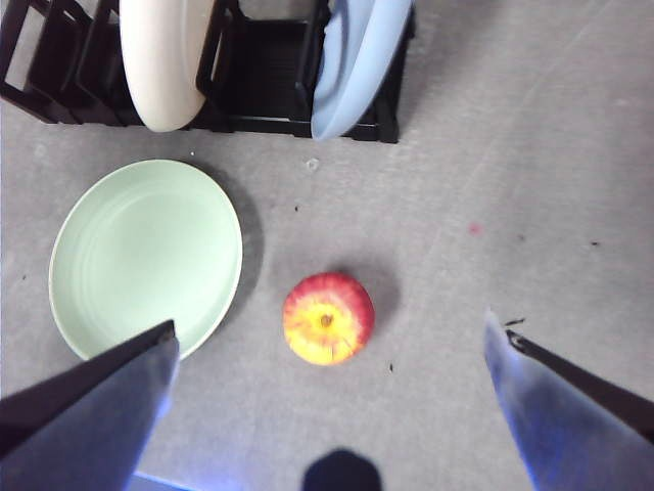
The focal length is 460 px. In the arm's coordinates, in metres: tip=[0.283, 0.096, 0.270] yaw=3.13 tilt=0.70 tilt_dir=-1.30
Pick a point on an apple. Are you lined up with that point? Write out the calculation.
Apple: at (328, 309)
Where the gripper would land if it went straight down: (404, 367)
Offset right in the image ≈ -0.048 m
Offset up in the image ≈ 0.038 m
Image right, in the arm's axes = (cos(yaw), sin(yaw)) = (cos(3.13), sin(3.13)) = (-1.000, 0.012)
Image up, in the arm's axes = (-sin(yaw), cos(yaw)) = (-0.012, -1.000)
Move = offset right × image right + offset up × image up = -0.048 × (-1.000, 0.012) + 0.038 × (-0.012, -1.000) = (0.048, -0.039) m
Target = tip + move = (0.283, 0.096) + (0.048, -0.039) = (0.331, 0.057) m
Length of the move = √(0.048² + (-0.039)²) = 0.062 m
Lined up (within 0.02 m)? 0.062 ≥ 0.02, so no
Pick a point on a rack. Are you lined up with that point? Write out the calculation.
Rack: at (260, 84)
Where the gripper would land if it went straight down: (404, 367)
Offset right in the image ≈ -0.132 m
Offset up in the image ≈ 0.271 m
Image right, in the arm's axes = (cos(yaw), sin(yaw)) = (cos(3.13), sin(3.13)) = (-1.000, 0.012)
Image up, in the arm's axes = (-sin(yaw), cos(yaw)) = (-0.012, -1.000)
Move = offset right × image right + offset up × image up = -0.132 × (-1.000, 0.012) + 0.271 × (-0.012, -1.000) = (0.129, -0.273) m
Target = tip + move = (0.283, 0.096) + (0.129, -0.273) = (0.412, -0.177) m
Length of the move = √(0.129² + (-0.273)²) = 0.302 m
Lined up (within 0.02 m)? 0.302 ≥ 0.02, so no
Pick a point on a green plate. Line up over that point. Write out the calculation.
Green plate: at (148, 251)
Where the gripper would land if it went straight down: (404, 367)
Offset right in the image ≈ -0.245 m
Offset up in the image ≈ 0.110 m
Image right, in the arm's axes = (cos(yaw), sin(yaw)) = (cos(3.13), sin(3.13)) = (-1.000, 0.012)
Image up, in the arm's axes = (-sin(yaw), cos(yaw)) = (-0.012, -1.000)
Move = offset right × image right + offset up × image up = -0.245 × (-1.000, 0.012) + 0.110 × (-0.012, -1.000) = (0.244, -0.113) m
Target = tip + move = (0.283, 0.096) + (0.244, -0.113) = (0.527, -0.017) m
Length of the move = √(0.244² + (-0.113)²) = 0.269 m
Lined up to begin with (within 0.02 m)? 0.269 ≥ 0.02, so no
